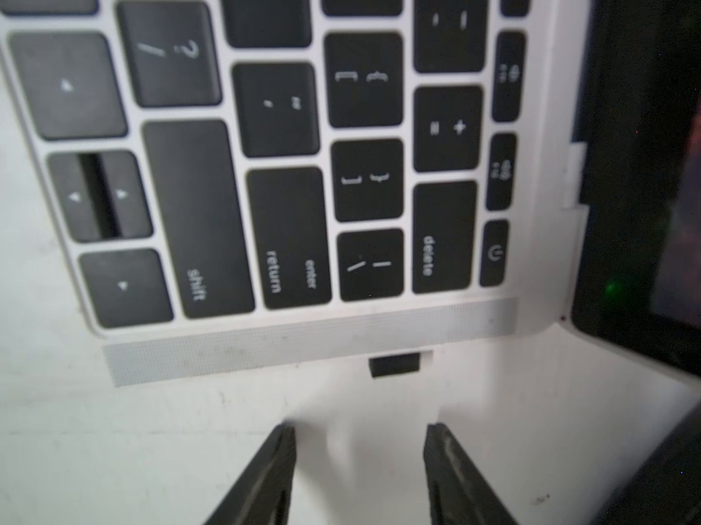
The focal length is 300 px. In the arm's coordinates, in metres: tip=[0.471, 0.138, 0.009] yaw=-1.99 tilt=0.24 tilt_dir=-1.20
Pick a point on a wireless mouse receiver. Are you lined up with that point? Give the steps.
Wireless mouse receiver: at (393, 365)
Going straight down, the gripper lands at: (357, 437)
Error right in the image ≈ 0.011 m
Error up in the image ≈ 0.025 m
Image right, in the arm's axes = (cos(yaw), sin(yaw)) = (cos(-1.99), sin(-1.99)) = (-0.407, -0.913)
Image up, in the arm's axes = (-sin(yaw), cos(yaw)) = (0.913, -0.407)
Move = error right × image right + error up × image up = 0.011 × (-0.407, -0.913) + 0.025 × (0.913, -0.407) = (0.018, -0.020) m
New position = tip + move = (0.471, 0.138) + (0.018, -0.020) = (0.489, 0.118) m
Distance to move = √(0.018² + (-0.020)²) = 0.027 m
Lined up (within 0.02 m)? 0.027 ≥ 0.02, so no
